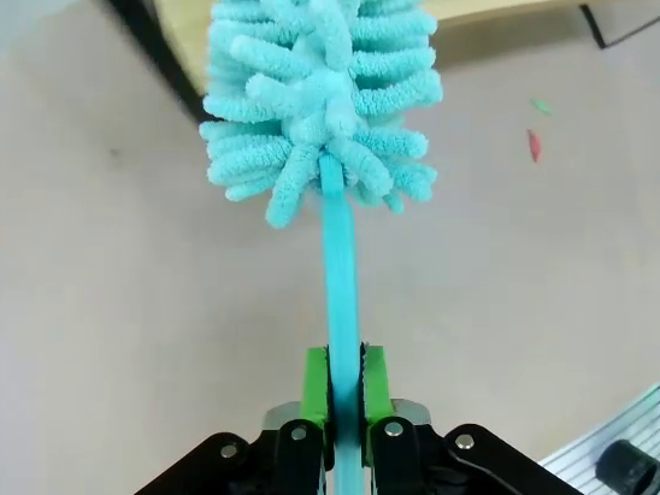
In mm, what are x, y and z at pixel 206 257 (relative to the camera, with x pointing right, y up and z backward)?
(-101, -8, -348)

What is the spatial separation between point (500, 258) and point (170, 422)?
32.8 centimetres

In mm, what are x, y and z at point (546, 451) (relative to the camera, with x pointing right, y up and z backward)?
(228, -211, -385)

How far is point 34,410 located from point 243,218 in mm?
286

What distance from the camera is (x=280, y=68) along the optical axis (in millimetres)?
116

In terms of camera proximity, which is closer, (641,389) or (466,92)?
(466,92)

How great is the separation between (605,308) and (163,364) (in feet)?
1.403

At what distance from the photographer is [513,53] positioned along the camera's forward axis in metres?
0.363

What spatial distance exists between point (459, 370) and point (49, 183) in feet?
1.325

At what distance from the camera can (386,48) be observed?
128mm

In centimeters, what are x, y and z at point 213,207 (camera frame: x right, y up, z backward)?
(-9.4, 3.3, -34.6)

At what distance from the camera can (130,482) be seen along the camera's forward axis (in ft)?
1.148

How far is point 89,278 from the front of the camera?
339mm

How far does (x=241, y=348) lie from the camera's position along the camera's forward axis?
35.4 cm

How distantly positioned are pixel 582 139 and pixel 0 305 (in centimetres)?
58.6

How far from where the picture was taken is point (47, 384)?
33.9cm

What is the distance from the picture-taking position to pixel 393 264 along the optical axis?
36.1 cm

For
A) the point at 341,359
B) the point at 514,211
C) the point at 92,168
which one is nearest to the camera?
the point at 341,359

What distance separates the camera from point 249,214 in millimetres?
349

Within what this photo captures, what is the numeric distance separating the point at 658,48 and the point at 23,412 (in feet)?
2.653

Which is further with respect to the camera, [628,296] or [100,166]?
[628,296]

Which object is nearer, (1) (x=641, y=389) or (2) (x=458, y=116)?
(2) (x=458, y=116)

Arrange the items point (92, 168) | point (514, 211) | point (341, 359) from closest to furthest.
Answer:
point (341, 359) < point (92, 168) < point (514, 211)
